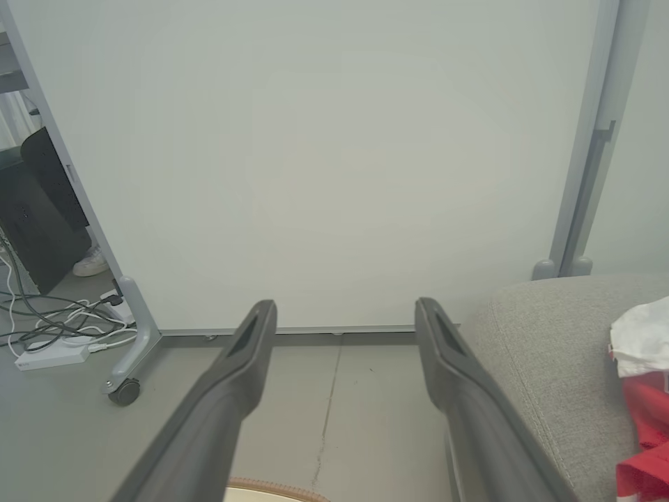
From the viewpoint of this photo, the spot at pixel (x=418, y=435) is 623mm away.
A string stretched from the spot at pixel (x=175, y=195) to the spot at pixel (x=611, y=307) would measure 728mm.
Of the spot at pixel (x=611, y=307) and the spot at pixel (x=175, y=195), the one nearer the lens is the spot at pixel (x=611, y=307).
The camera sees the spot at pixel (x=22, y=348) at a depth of 1000mm.
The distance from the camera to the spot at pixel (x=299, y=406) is 713mm.
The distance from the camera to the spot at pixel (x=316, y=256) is 742mm.
